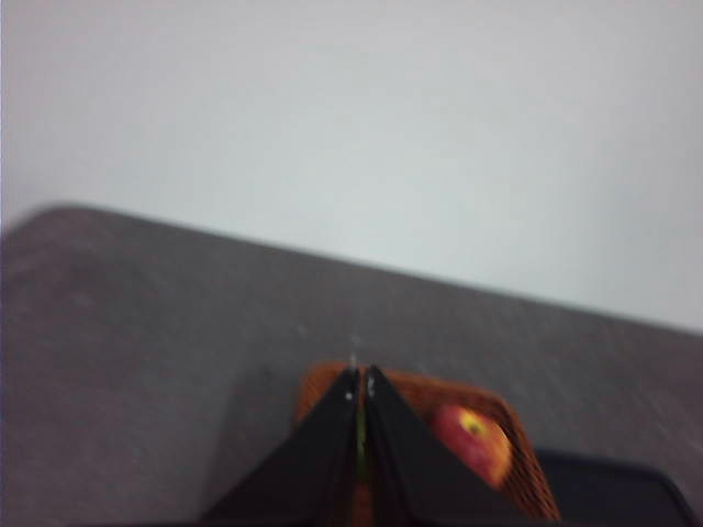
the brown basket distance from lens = 15.5 inches
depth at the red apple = 15.2 inches
